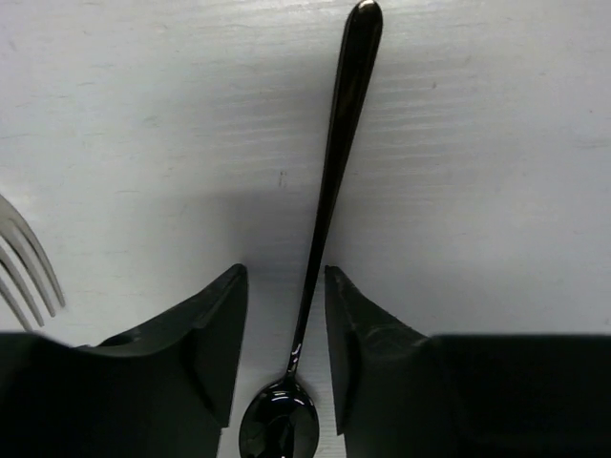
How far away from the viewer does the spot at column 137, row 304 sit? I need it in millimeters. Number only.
166
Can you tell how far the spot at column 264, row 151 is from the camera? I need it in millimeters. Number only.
131
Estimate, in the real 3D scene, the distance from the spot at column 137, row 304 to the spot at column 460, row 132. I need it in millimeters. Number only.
147
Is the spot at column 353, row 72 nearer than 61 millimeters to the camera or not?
no
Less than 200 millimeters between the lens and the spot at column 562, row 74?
yes
